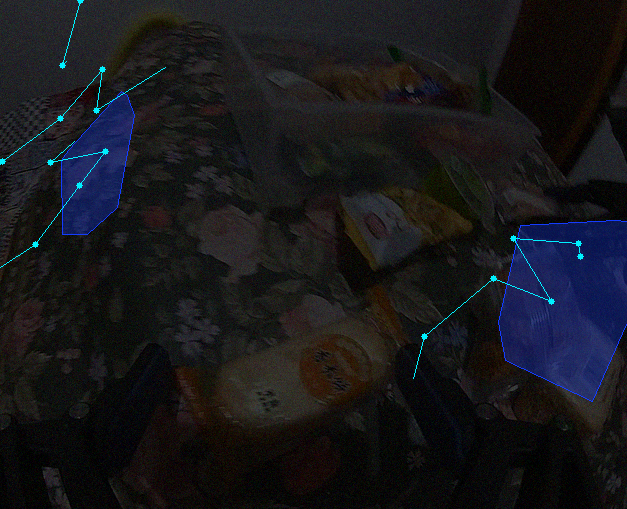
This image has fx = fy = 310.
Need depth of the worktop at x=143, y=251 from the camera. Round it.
I'd say 6in.
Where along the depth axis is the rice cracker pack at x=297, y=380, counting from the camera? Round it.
Around 4in.
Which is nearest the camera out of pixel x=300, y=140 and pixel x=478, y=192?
The nearer one is pixel x=300, y=140.
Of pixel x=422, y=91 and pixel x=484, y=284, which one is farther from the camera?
It would be pixel x=422, y=91.
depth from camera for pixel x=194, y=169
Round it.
About 8in.
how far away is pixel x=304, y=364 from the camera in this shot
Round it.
The depth is 4in.
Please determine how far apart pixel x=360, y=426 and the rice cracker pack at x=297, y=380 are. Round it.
About 2in, straight-line.
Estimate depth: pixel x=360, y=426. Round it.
The camera is 5in from pixel x=360, y=426.
